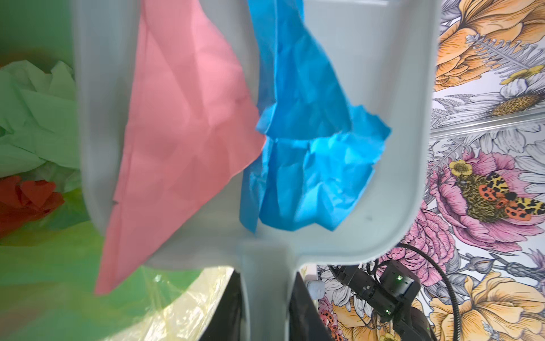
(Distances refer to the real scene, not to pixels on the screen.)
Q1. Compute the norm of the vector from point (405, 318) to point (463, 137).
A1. Somewhere around 68.9 centimetres.

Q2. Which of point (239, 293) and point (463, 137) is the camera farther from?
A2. Point (463, 137) is more distant.

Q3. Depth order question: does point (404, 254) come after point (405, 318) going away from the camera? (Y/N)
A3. Y

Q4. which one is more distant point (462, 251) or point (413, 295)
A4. The farther one is point (462, 251).

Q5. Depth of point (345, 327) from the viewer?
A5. 84.4 centimetres from the camera.

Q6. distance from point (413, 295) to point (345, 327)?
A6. I get 56.1 centimetres.

